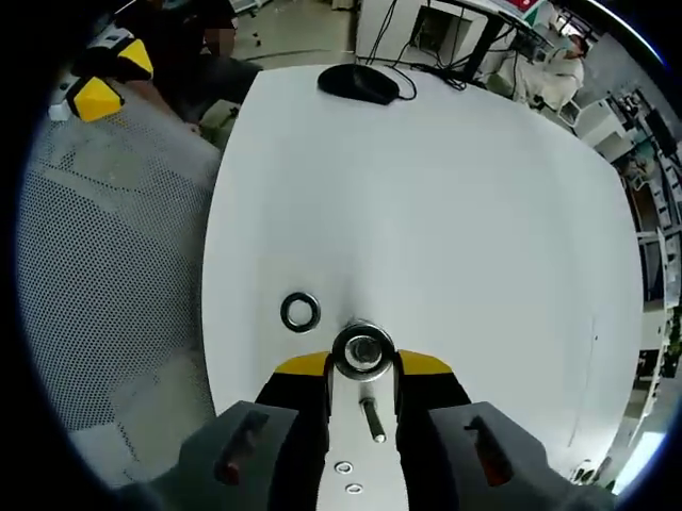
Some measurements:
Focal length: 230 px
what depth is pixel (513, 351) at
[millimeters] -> 198 millimeters.
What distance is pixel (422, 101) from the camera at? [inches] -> 10.4 inches.
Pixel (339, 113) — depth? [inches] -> 9.6 inches.
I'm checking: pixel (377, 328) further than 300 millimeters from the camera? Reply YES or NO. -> NO.
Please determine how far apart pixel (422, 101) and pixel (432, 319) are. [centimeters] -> 29.6 centimeters.
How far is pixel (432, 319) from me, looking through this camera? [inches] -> 7.9 inches.
